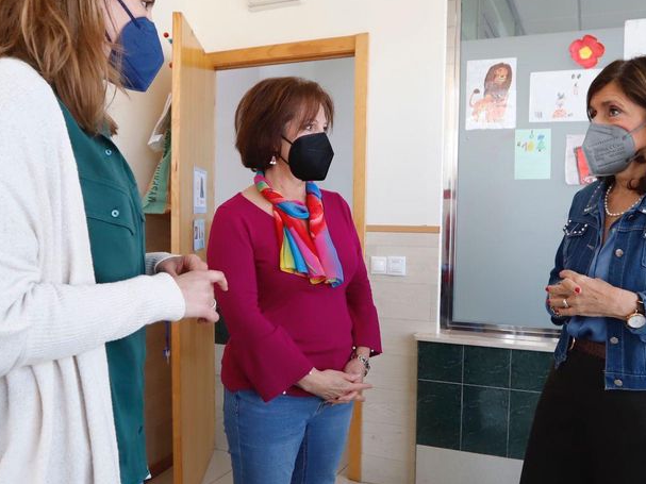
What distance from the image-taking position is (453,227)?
2.61 m

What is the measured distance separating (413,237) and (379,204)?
222mm

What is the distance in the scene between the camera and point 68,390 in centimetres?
75

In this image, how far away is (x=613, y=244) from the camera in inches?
49.7

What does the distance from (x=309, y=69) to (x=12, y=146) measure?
4664 millimetres

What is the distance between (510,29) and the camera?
8.85 feet

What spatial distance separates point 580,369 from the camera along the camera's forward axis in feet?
4.17

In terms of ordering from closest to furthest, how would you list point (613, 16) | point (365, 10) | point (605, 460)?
point (605, 460), point (613, 16), point (365, 10)

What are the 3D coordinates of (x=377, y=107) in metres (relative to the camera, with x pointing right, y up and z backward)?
(0.26, 0.62, -2.73)

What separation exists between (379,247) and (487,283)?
0.52 m

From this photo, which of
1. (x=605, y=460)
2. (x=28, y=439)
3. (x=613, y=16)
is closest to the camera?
(x=28, y=439)

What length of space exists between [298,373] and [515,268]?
4.68ft

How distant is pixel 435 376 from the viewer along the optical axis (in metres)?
2.55

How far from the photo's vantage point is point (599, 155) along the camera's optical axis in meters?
1.29

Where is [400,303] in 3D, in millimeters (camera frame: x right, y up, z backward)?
(362, -283, -2696)

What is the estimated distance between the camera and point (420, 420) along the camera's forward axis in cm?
260

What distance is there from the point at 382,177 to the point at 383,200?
11 centimetres

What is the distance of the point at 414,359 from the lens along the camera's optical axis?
2666 millimetres

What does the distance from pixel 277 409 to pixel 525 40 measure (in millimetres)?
1896

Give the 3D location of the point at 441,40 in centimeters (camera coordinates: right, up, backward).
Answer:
(53, 89, -260)

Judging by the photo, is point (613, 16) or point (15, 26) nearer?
point (15, 26)

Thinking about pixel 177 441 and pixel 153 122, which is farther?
pixel 153 122
